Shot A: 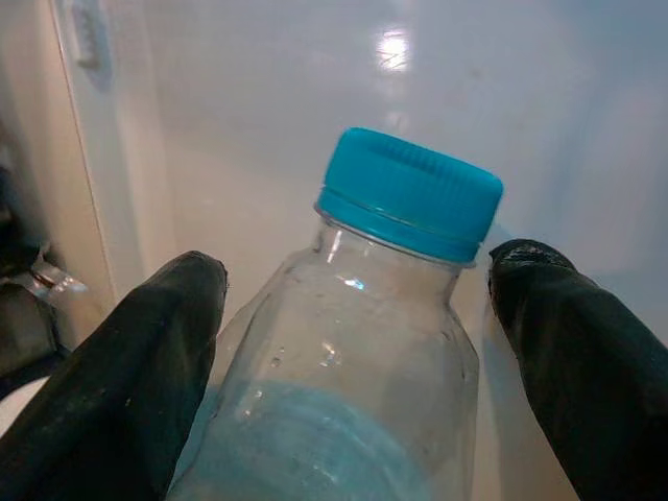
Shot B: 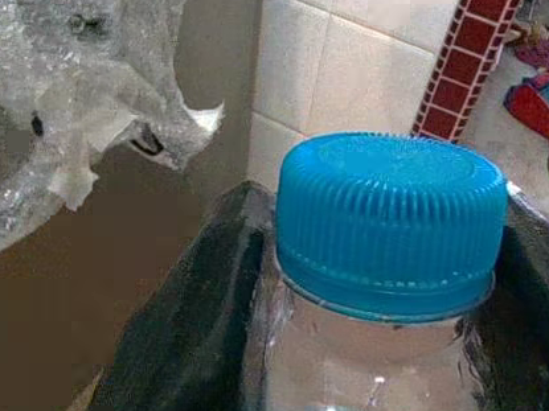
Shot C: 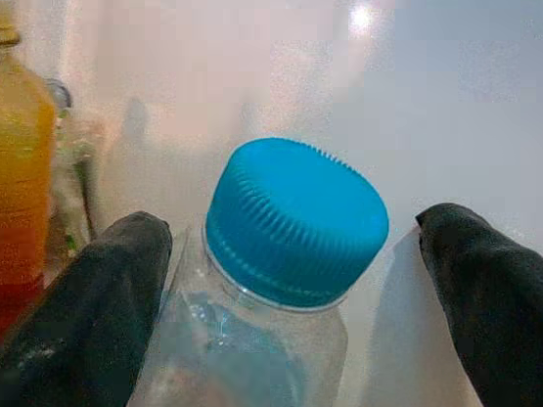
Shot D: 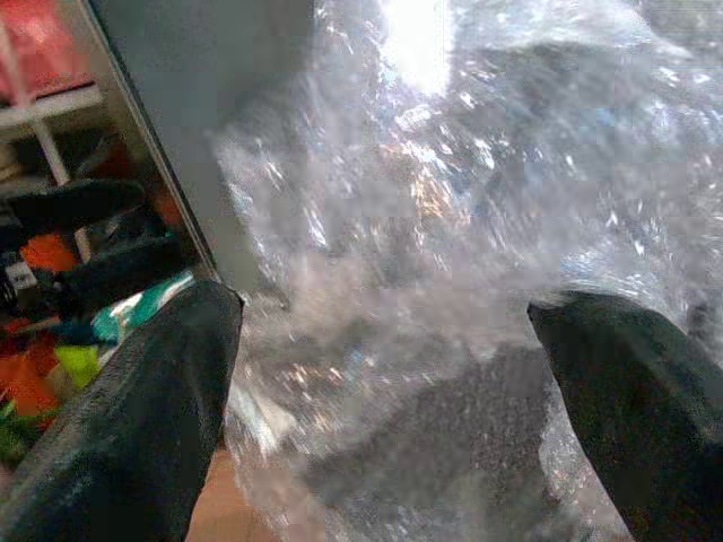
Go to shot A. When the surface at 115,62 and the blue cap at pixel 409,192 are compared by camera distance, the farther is the surface at 115,62.
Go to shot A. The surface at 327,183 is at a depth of 8 cm.
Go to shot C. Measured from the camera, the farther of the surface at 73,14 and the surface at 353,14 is the surface at 73,14.
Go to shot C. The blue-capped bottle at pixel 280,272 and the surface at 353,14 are 9 cm apart.
